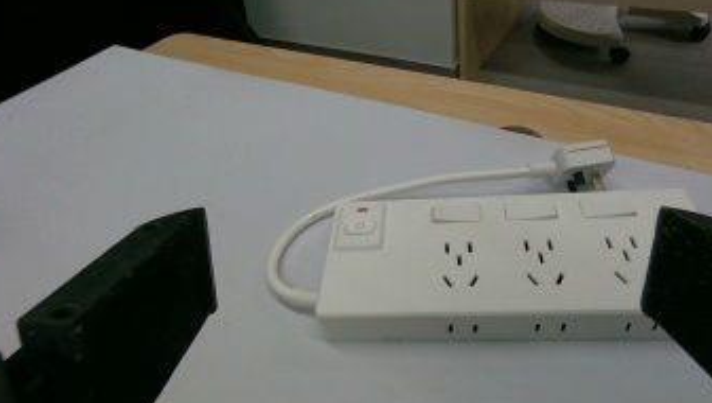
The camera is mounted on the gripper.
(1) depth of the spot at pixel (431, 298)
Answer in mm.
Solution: 237 millimetres
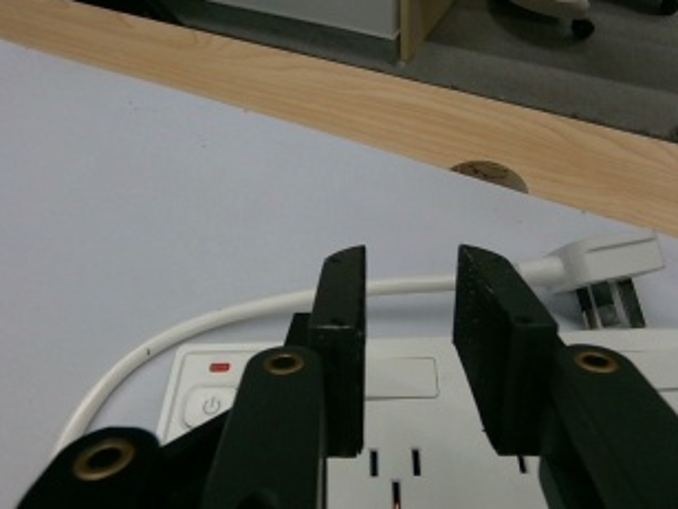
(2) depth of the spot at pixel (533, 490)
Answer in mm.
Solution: 132 millimetres
